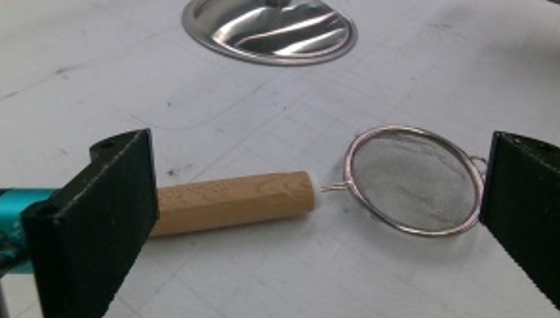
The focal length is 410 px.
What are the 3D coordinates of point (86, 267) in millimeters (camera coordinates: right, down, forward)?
(-31, 17, 68)

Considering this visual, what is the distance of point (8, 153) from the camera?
206 mm

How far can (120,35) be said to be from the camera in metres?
0.309

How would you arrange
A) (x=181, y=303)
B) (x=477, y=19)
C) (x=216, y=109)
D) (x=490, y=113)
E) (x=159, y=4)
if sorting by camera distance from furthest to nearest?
(x=477, y=19) → (x=159, y=4) → (x=490, y=113) → (x=216, y=109) → (x=181, y=303)

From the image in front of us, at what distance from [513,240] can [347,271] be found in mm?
95

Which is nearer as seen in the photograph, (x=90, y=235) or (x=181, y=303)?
(x=90, y=235)

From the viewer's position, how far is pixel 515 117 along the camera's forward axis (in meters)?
0.292

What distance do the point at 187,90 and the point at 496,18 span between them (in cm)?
35.4

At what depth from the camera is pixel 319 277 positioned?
17.8cm

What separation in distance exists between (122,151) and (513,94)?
1.043ft

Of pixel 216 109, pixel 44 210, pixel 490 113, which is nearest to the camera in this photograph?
pixel 44 210

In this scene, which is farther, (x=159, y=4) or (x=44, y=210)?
(x=159, y=4)

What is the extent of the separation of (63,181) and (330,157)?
0.452 feet

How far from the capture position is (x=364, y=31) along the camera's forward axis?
0.368 m

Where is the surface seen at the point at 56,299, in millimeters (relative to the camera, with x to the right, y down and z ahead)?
(-34, 22, 65)

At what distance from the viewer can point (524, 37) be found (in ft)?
1.329

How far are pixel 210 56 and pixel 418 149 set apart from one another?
16.1cm

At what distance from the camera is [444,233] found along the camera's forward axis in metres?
0.197

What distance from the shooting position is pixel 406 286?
0.589 feet

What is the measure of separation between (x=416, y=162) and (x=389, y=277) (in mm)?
83

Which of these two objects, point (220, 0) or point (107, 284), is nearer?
point (107, 284)

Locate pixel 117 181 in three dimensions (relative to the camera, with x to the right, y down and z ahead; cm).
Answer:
(-3.1, 0.4, 7.8)

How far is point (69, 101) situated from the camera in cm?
24.3
